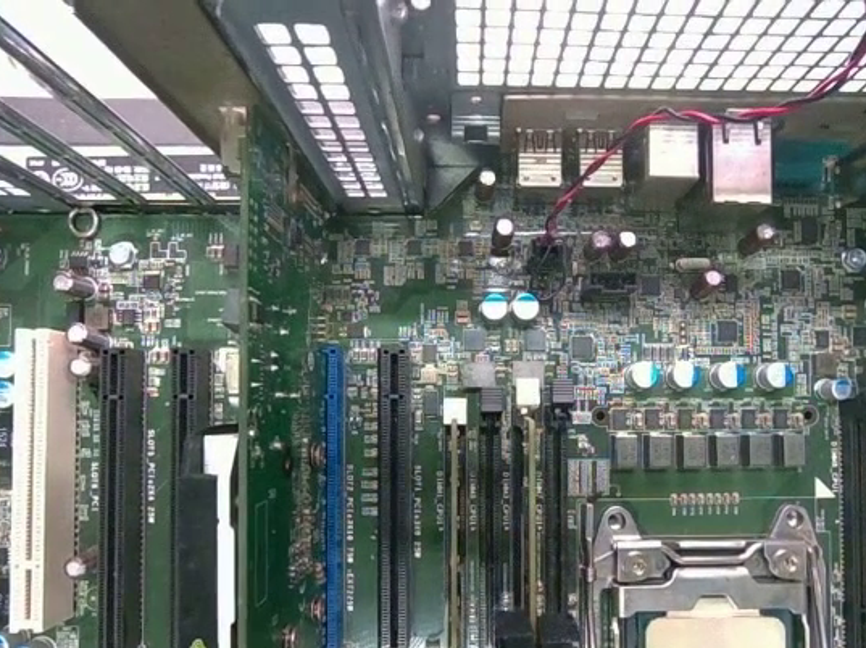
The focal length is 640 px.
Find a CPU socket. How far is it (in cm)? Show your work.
Location: (711, 637)
Edge pixels: (582, 618), (829, 618)
Size in the image = 829 - 582 = 247 px
Real size ≈ 7.6 cm
Depth = focal length · real size / size in the image = 640 · 7.6 / 247 = 19.7 cm
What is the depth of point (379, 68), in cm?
12.0
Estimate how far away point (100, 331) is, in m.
0.193
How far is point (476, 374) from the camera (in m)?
0.196
